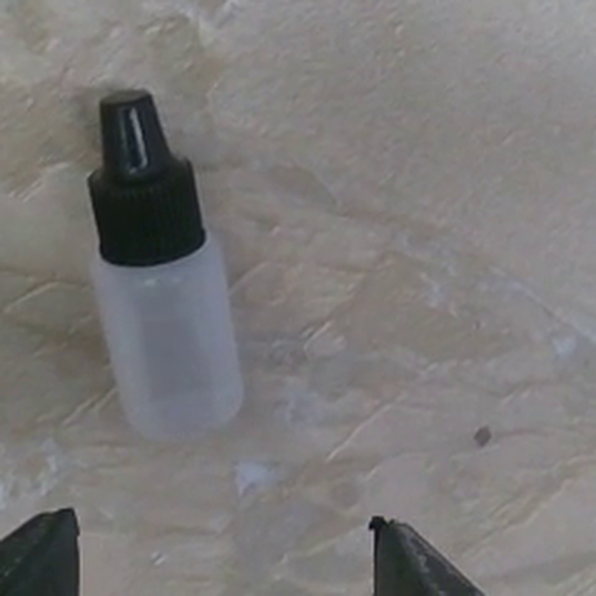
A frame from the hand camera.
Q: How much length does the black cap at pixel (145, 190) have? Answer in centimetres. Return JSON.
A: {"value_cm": 2.5}
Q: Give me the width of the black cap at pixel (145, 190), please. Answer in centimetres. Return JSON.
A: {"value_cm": 1.5}
